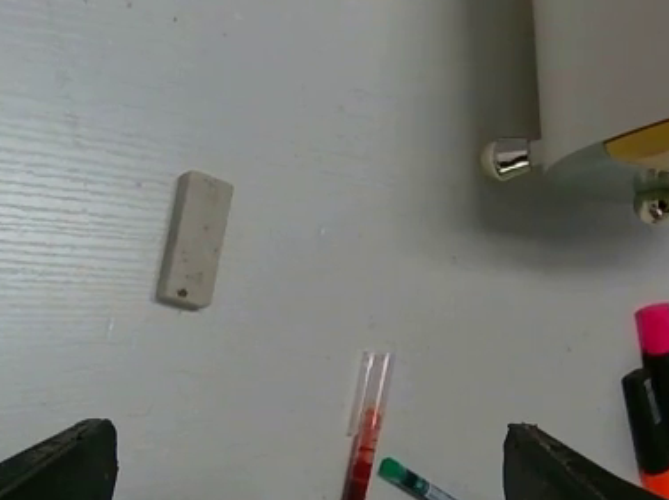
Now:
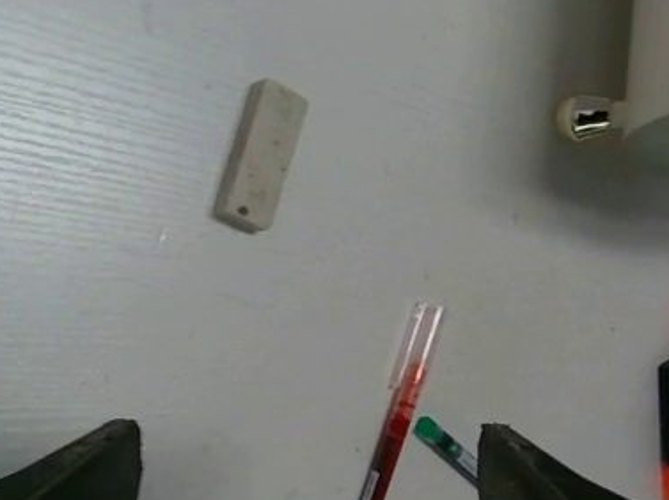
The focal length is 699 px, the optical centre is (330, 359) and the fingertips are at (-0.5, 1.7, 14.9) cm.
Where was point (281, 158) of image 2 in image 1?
[213, 241]
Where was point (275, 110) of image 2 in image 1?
[203, 198]
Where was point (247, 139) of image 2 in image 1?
[179, 228]
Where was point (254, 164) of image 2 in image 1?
[188, 249]
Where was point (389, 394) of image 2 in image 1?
[349, 441]
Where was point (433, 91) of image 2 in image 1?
[355, 156]
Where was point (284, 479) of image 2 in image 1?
out of view
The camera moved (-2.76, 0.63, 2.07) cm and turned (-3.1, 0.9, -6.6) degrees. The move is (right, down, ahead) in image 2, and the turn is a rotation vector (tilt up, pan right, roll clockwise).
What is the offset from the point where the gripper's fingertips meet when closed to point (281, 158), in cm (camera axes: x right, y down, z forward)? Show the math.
Same point in image 1: (213, 241)
Lens distortion: small
Without the rotation = (213, 241) rotated by (3.1, -0.9, 6.6) degrees = (217, 188)
Parallax in x = 217 - 281 = -64 px
Pixels from centre = 217 - 330 = -113 px
Depth = (focal length · move right - pixels from centre · move ahead) / parallax = (699 · (-2.76) - (-113) · 2.07) / (-64) = (-1929.24 - (-233.91)) / (-64) = -1695.33 / (-64) = 26.5 cm
Right of the camera = (x - centre x) · depth / focal length = (281 - 330) · 26.5 / 699 = -1.9 cm
Down from the camera = (y - centre y) · depth / focal length = (158 - 359) · 26.5 / 699 = -7.6 cm
From the fingertips = (right, down, depth) - fingertips = (-1.9, -7.6, 26.5) - (-0.5, 1.7, 14.9) = (-1.4, -9.3, 11.6) cm
Between the fingers? no
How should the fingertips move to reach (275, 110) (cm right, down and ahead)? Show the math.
Same point in image 1: (203, 198)
Lens distortion: small
Without the rotation = (203, 198) rotated by (3.1, -0.9, 6.6) degrees = (212, 143)
Parallax in x = 212 - 275 = -63 px
Pixels from centre = 212 - 330 = -118 px
Depth = (focal length · move right - pixels from centre · move ahead) / parallax = (699 · (-2.76) - (-118) · 2.07) / (-63) = (-1929.24 - (-244.26)) / (-63) = -1684.98 / (-63) = 26.7 cm
Right of the camera = (x - centre x) · depth / focal length = (275 - 330) · 26.7 / 699 = -2.1 cm
Down from the camera = (y - centre y) · depth / focal length = (110 - 359) · 26.7 / 699 = -9.5 cm
From the fingertips = (right, down, depth) - fingertips = (-2.1, -9.5, 26.7) - (-0.5, 1.7, 14.9) = (-1.6, -11.2, 11.8) cm
Between the fingers? no
